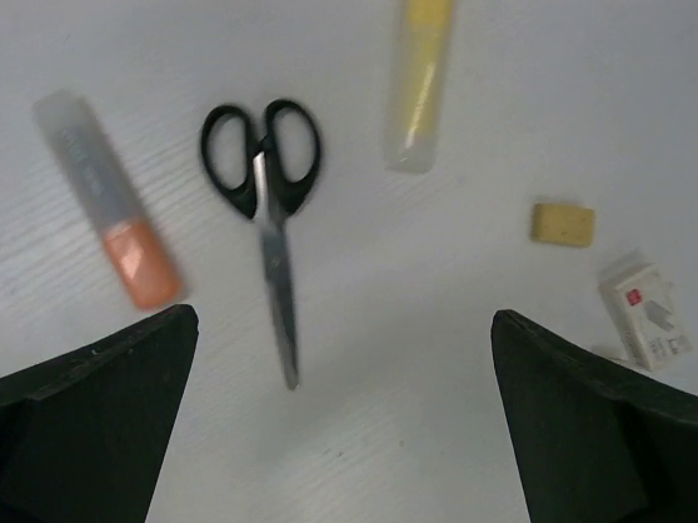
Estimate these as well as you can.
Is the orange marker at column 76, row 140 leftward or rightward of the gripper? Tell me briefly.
The orange marker? left.
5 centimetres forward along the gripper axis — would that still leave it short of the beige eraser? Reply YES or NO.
YES
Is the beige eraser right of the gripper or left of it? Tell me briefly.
Right, I think.
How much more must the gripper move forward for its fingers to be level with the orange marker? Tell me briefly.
I'd say 11.6 centimetres.
